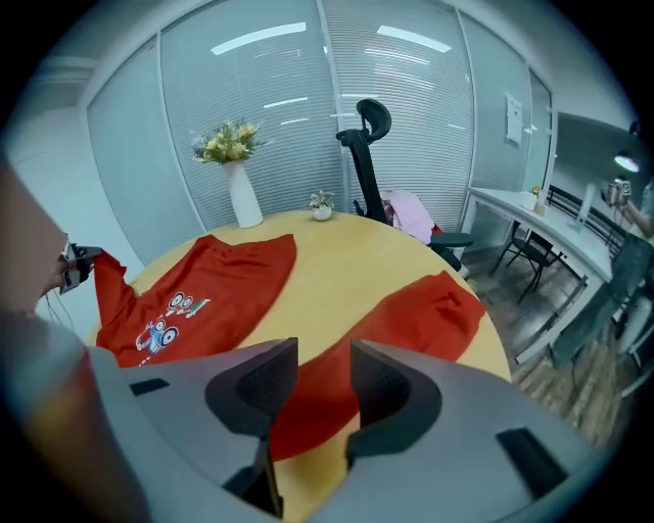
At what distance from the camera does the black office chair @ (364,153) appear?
42.1 cm
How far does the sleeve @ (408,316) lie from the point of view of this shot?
15.2 cm
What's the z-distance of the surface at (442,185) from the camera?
94.6 cm
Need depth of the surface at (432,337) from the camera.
14.0 cm
